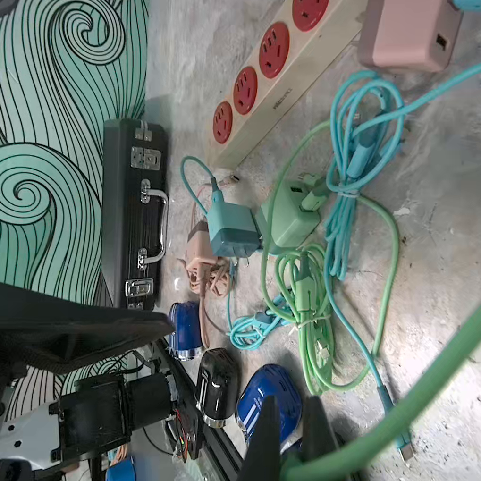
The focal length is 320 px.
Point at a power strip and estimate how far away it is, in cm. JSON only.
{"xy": [318, 19], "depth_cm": 20.6}
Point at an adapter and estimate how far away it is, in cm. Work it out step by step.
Position in the image: (413, 19)
Edges: (365, 13), (460, 20)
Size in the image = √((460 - 365)² + (20 - 13)²) = 95 px
Real size ≈ 5.0 cm
Depth = focal length × real size / size in the image = 320 × 5.0 / 95 = 16.8 cm
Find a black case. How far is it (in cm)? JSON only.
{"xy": [133, 139], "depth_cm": 47.2}
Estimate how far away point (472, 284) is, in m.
0.17
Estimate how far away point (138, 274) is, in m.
0.52
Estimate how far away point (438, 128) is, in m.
0.18
